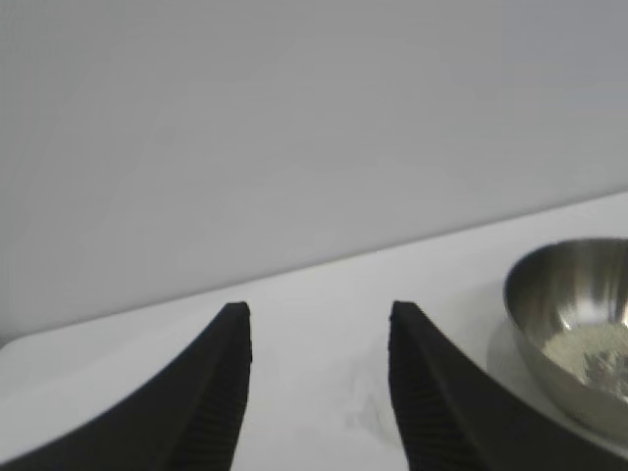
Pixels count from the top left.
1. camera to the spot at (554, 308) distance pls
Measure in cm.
49.7cm.
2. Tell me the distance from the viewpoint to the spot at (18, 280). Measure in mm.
Depth: 596mm.
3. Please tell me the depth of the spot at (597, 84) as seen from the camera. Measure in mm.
About 662mm.
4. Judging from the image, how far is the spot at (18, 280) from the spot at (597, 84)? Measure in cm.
Roughly 75.5cm in a straight line.
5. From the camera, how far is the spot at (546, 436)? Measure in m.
0.070m or so.
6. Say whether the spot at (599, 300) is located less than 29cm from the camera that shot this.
no
